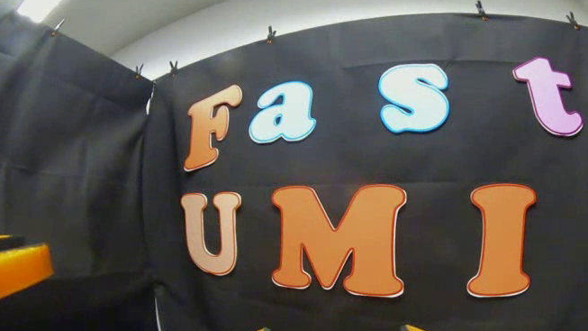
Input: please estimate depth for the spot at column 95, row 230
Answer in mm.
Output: 848
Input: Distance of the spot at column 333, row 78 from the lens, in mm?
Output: 821
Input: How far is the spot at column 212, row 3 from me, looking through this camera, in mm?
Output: 1995
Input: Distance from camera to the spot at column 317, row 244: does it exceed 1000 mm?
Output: nope
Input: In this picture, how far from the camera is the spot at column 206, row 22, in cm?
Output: 177.6
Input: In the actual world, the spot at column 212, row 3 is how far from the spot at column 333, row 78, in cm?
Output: 190.2
